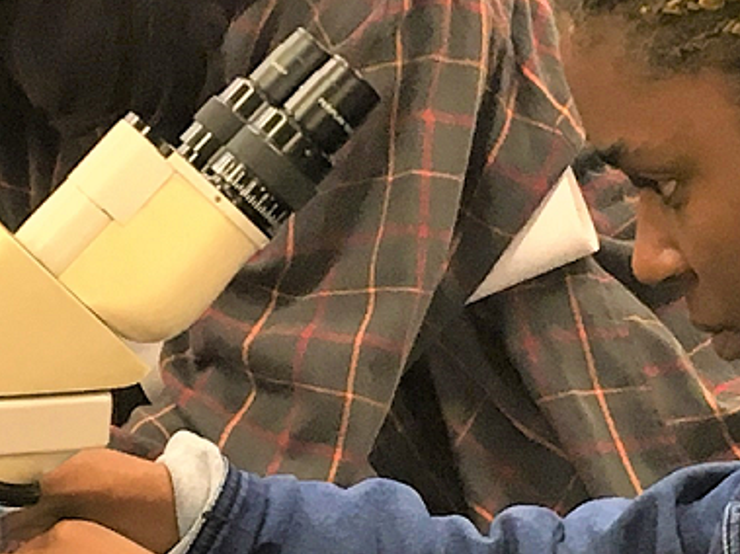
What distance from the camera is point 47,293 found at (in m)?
0.97

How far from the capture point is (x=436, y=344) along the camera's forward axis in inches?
62.1

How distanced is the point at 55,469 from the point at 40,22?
21.4 inches

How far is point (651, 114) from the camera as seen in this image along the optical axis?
983mm

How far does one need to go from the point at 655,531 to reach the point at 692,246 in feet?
0.86

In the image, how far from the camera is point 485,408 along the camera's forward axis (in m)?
1.59

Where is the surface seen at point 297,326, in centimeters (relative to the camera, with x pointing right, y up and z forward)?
(-4, -3, 147)

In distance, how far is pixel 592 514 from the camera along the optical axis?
1.26m

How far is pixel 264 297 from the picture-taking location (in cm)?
150

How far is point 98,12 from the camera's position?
5.00 ft

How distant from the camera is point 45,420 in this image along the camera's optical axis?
992 mm

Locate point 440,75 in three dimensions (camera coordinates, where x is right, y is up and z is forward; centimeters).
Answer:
(4, 12, 150)

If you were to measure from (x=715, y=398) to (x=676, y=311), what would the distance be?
69mm

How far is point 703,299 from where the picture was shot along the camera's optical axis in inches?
39.6

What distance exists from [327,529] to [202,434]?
0.80 feet

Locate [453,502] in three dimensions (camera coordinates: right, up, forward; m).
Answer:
(0.05, -0.14, 1.61)

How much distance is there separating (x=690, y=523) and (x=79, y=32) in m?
0.53
